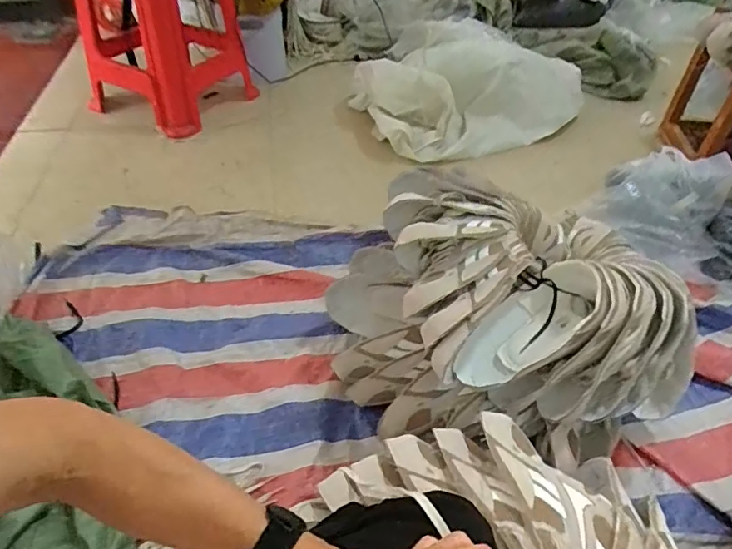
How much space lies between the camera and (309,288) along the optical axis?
1089 millimetres

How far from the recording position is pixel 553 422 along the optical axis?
2.431ft

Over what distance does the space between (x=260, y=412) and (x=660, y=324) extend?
2.050 feet

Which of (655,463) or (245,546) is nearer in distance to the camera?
(245,546)

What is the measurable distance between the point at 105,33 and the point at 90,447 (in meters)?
1.766

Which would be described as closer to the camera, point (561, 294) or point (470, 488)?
point (470, 488)

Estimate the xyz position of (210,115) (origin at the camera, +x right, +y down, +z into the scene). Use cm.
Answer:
(-46.7, -47.9, 155.7)

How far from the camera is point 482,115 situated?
1.537m

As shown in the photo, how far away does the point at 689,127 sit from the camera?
1644 millimetres

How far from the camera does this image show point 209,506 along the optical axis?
1.078 ft

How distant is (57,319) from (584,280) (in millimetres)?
922

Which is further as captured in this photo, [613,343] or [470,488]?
[613,343]

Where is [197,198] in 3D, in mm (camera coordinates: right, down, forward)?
(-437, -197, 1341)

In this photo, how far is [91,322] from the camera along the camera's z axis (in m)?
0.992

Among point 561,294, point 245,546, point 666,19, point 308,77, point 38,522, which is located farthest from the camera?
point 666,19

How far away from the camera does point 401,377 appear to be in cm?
82.6

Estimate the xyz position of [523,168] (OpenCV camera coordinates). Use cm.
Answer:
(43.8, -29.5, 143.7)

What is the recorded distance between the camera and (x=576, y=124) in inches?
66.16

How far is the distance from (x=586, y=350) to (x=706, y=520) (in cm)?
34.2

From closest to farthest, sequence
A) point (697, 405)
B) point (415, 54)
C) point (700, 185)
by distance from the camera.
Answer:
point (697, 405), point (700, 185), point (415, 54)

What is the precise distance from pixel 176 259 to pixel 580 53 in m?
1.577

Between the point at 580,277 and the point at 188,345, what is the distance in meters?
0.686

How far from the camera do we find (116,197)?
136.4cm
